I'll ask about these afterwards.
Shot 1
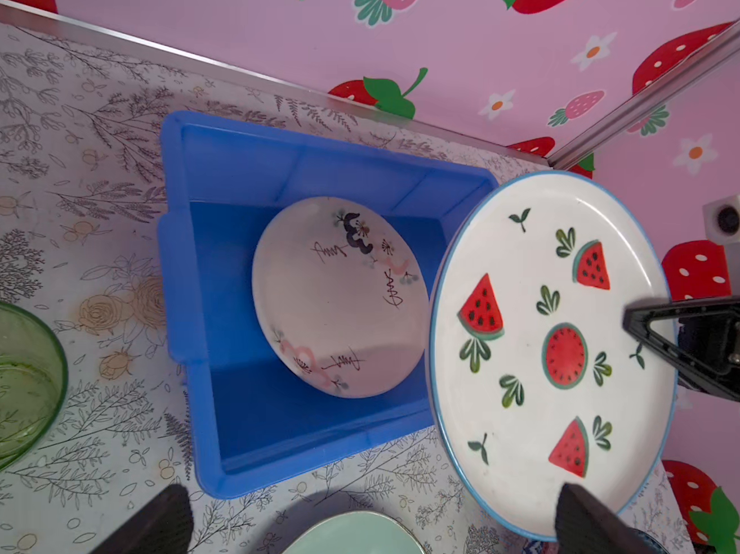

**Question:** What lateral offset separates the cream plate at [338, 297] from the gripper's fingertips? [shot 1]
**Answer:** left by 3.5 centimeters

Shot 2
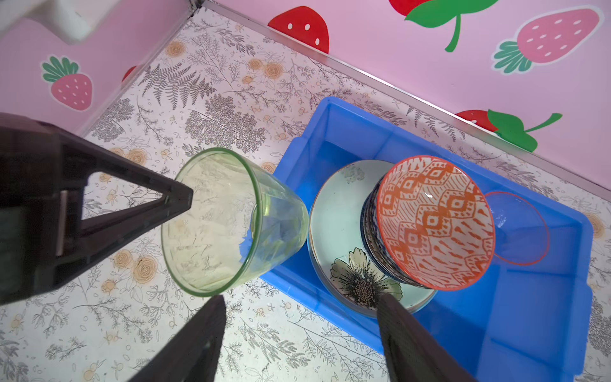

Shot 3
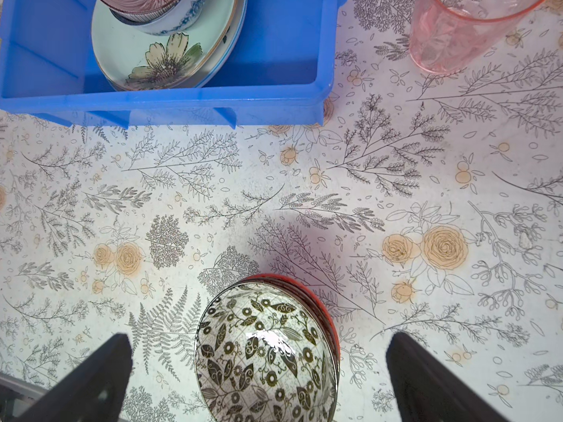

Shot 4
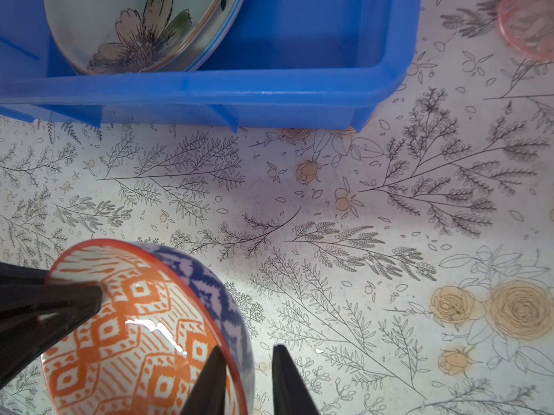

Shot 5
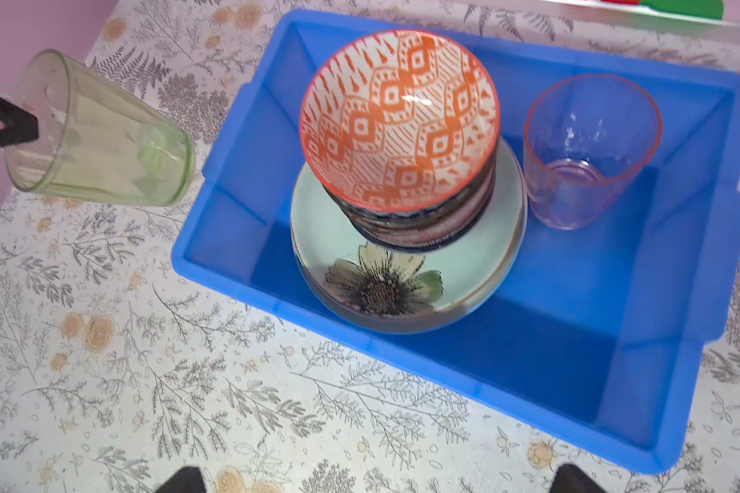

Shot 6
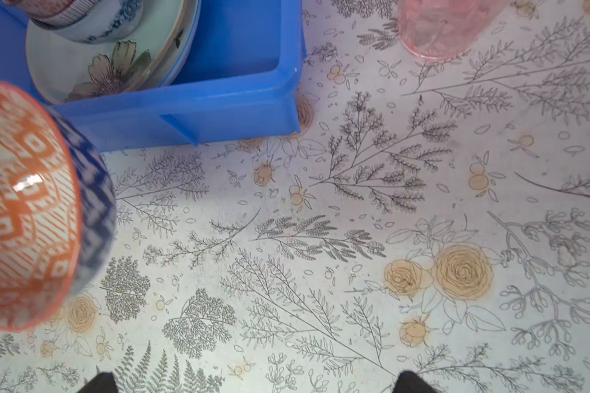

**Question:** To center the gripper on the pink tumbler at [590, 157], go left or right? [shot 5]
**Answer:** right

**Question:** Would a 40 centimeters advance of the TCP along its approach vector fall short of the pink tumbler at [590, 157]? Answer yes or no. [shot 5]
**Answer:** no

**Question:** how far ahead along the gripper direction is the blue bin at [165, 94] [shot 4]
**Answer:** 9.4 centimeters

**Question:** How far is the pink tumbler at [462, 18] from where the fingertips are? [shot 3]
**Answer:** 23.9 centimeters

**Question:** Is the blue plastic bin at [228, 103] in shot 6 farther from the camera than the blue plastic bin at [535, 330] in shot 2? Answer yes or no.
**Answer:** no

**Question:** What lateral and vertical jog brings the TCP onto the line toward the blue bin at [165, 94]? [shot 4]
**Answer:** left by 4.4 centimeters, up by 8.2 centimeters

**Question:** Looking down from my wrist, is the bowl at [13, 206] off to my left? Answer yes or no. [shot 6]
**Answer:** yes

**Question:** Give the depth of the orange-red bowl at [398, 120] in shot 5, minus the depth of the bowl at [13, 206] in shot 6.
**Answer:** 8.5 centimeters

